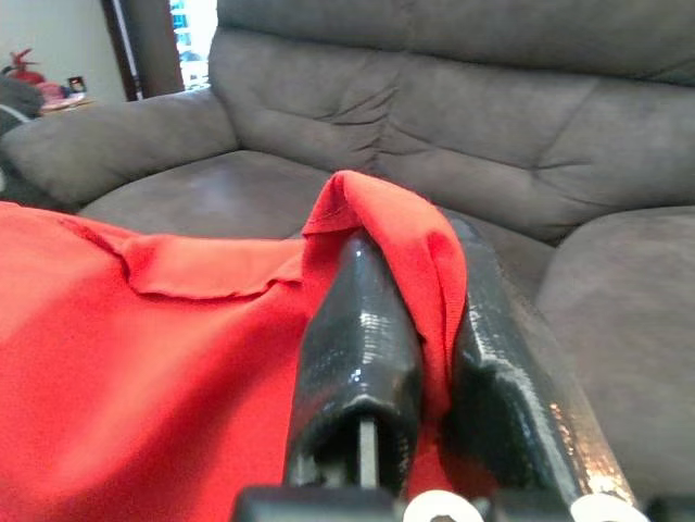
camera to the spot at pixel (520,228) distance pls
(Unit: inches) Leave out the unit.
35.3
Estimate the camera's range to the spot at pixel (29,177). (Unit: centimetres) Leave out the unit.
97.3
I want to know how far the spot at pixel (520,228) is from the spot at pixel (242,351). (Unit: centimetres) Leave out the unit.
88.5
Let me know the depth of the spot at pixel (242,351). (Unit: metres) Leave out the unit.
0.101
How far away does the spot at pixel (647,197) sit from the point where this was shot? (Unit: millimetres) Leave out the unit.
808
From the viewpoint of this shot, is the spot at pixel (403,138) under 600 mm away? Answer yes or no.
no
